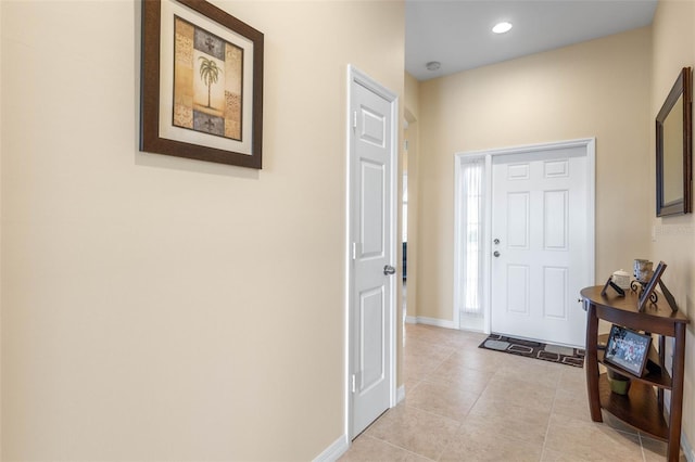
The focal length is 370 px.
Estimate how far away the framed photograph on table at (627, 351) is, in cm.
212.7
